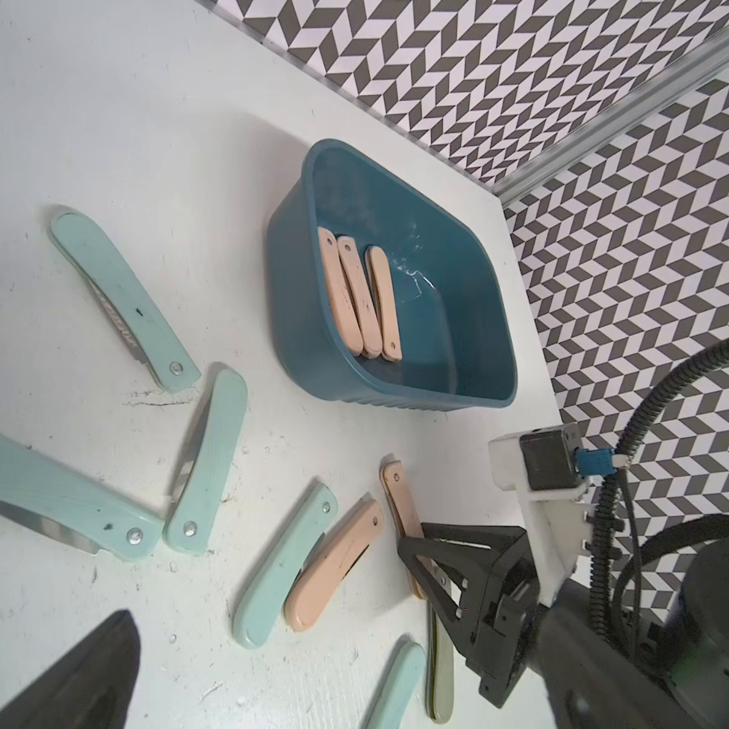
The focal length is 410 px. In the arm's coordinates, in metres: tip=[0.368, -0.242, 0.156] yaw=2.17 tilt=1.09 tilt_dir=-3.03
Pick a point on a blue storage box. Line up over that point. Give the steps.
Blue storage box: at (455, 368)
Going straight down, the gripper lands at: (123, 602)
Error right in the image ≈ 0.295 m
Error up in the image ≈ 0.205 m
Image right, in the arm's axes = (cos(yaw), sin(yaw)) = (cos(2.17), sin(2.17)) = (-0.564, 0.826)
Image up, in the arm's axes = (-sin(yaw), cos(yaw)) = (-0.826, -0.564)
Move = error right * image right + error up * image up = 0.295 * (-0.564, 0.826) + 0.205 * (-0.826, -0.564) = (-0.336, 0.128) m
New position = tip + move = (0.368, -0.242) + (-0.336, 0.128) = (0.032, -0.114) m
Distance to move = sqrt((-0.336)^2 + 0.128^2) = 0.360 m
Lined up before the move (within 0.02 m)? 0.360 >= 0.02, so no
